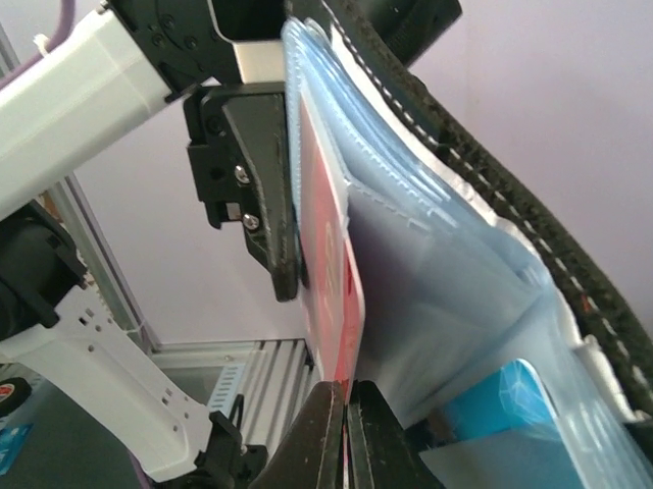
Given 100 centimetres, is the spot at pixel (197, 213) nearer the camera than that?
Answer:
Yes
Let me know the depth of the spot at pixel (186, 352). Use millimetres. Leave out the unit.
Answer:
785
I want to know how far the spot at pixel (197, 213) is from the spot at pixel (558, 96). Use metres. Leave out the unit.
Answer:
0.510
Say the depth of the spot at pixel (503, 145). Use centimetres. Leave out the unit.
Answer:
54.3
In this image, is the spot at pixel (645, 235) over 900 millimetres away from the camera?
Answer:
No
